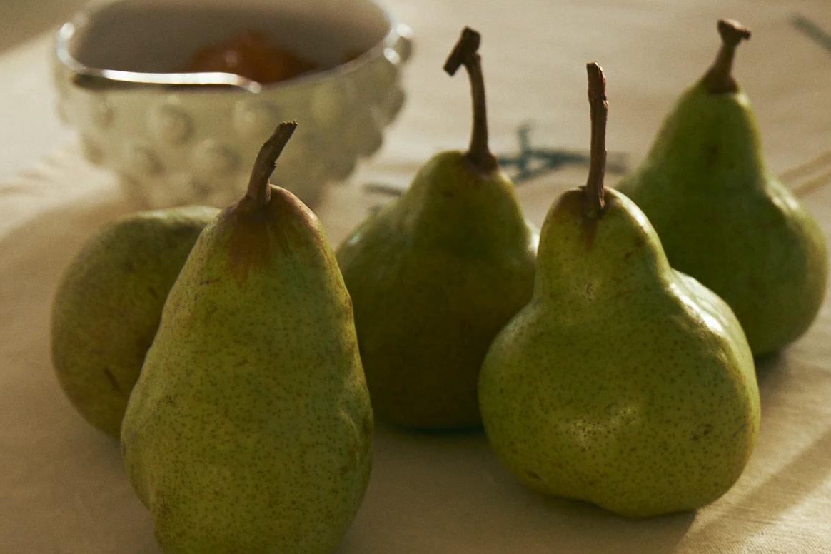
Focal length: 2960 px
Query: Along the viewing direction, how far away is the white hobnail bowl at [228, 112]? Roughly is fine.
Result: That's 88 centimetres.
